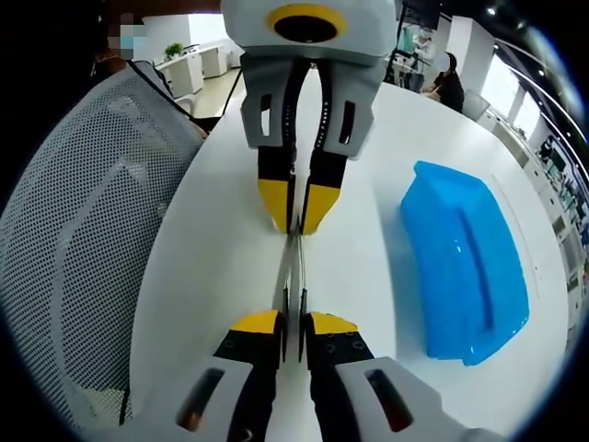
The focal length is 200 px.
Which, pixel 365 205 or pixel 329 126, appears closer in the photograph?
pixel 329 126

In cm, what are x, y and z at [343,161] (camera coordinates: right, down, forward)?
(2.9, -3.9, 11.3)

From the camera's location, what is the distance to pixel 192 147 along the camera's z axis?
219 mm

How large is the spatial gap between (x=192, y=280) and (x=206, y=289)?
14 mm

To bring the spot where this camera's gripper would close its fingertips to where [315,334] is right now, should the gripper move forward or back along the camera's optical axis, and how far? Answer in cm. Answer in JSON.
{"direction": "back", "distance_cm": 4.5}

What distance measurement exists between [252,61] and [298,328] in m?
0.171

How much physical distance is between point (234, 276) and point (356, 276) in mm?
91

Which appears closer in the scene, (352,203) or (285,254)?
(285,254)

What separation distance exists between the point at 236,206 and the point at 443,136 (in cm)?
43.1

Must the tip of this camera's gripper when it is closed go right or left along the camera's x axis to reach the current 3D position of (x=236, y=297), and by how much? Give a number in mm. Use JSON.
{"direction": "left", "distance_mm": 46}

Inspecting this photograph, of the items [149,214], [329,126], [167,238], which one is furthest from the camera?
[149,214]

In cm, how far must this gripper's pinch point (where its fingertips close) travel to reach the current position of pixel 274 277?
3.3

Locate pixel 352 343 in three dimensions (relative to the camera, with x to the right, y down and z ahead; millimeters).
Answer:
(24, 51, 70)

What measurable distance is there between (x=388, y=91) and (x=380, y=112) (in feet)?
0.773

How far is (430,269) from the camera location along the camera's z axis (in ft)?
0.407

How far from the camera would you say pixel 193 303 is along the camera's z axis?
0.120 metres

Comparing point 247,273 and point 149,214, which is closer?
point 247,273

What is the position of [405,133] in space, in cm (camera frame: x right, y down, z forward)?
(18.9, -15.8, 27.5)

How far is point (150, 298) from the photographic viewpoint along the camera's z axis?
11.6 cm

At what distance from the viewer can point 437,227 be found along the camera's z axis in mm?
118

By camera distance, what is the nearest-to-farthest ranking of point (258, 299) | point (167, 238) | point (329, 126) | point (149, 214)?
point (329, 126) < point (258, 299) < point (167, 238) < point (149, 214)

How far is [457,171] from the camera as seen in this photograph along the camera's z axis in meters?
0.144

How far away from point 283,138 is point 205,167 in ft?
0.428

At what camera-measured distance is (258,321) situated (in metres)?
0.091

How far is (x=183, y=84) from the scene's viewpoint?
2080 millimetres

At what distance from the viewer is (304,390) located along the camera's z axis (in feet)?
0.302

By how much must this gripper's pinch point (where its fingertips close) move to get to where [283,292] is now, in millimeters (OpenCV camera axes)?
(-13, -15, 2)
